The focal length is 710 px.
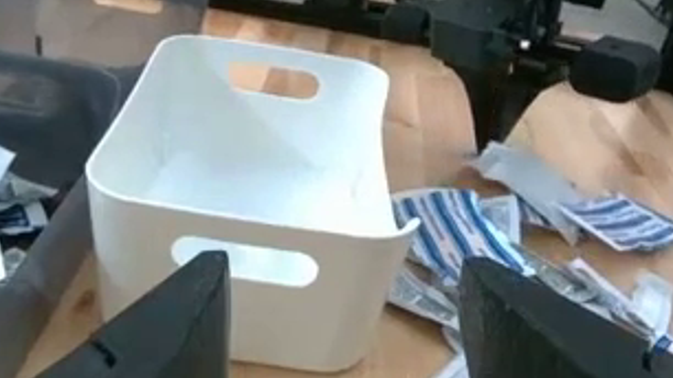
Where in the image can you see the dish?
(238, 198)

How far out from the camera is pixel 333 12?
0.752 m

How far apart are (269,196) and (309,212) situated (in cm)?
2.7

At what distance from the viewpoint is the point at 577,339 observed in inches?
3.13

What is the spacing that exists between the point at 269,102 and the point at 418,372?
197mm

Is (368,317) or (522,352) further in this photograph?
(368,317)

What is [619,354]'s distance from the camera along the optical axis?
0.250 ft

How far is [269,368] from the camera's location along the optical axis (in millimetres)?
324

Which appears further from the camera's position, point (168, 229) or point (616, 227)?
point (616, 227)

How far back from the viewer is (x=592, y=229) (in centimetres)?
47.4

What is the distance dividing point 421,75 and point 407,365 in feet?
1.266

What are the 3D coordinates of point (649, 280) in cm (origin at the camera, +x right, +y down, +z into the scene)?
(18.6, 5.4, 43.9)

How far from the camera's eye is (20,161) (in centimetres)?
41.1

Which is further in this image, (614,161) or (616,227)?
(614,161)

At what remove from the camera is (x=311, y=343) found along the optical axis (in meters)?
0.315

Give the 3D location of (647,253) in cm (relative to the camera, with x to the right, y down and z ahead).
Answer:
(20.1, 4.2, 47.9)

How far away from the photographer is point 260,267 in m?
0.331

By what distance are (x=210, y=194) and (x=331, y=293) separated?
0.160 metres
